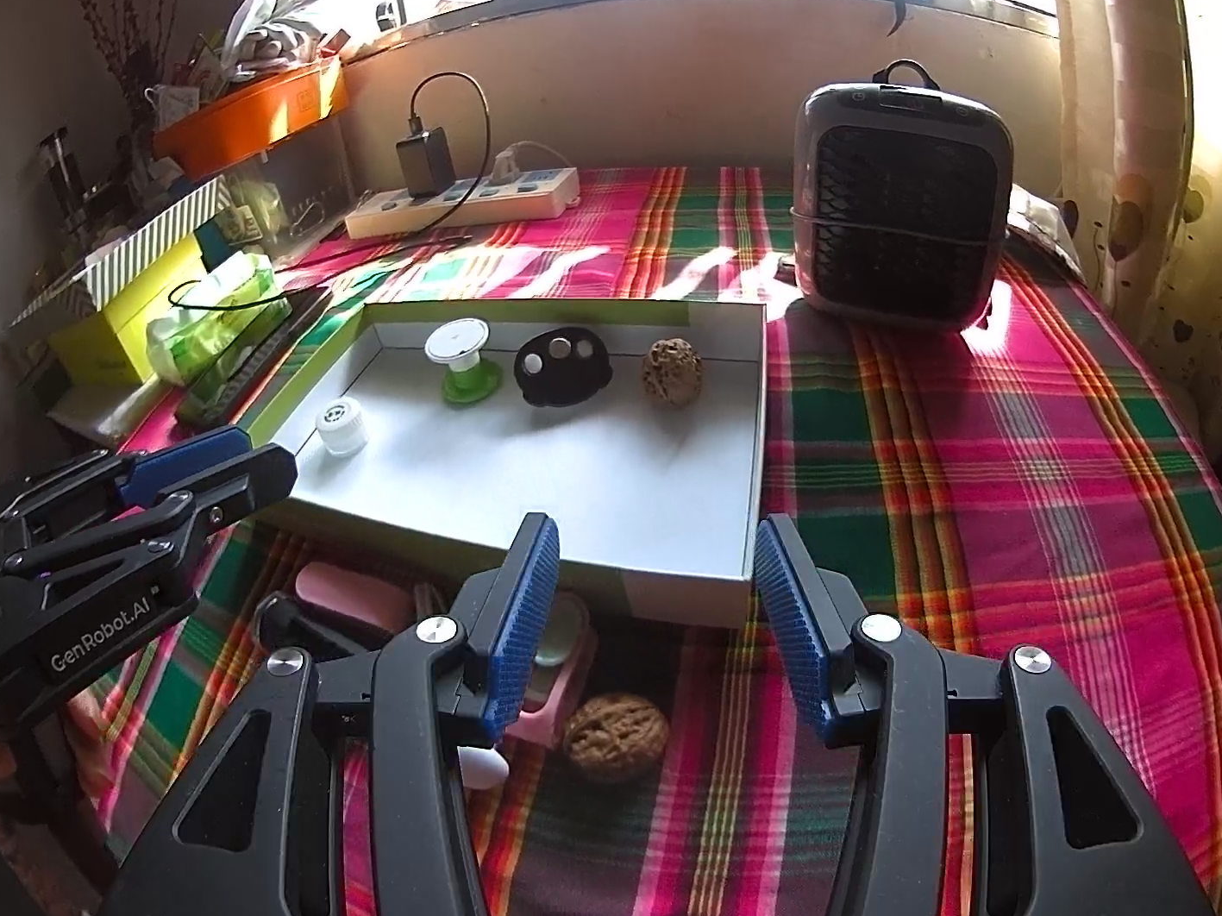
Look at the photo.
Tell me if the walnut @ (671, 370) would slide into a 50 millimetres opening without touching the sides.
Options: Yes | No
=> Yes
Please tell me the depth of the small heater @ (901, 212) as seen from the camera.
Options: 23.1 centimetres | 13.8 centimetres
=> 23.1 centimetres
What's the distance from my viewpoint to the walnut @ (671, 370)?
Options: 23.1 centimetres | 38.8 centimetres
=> 23.1 centimetres
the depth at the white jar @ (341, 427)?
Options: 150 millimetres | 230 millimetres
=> 230 millimetres
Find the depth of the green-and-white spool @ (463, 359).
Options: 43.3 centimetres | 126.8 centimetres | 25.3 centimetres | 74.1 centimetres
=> 25.3 centimetres
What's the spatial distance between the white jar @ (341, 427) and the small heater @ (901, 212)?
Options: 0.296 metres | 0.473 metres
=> 0.296 metres
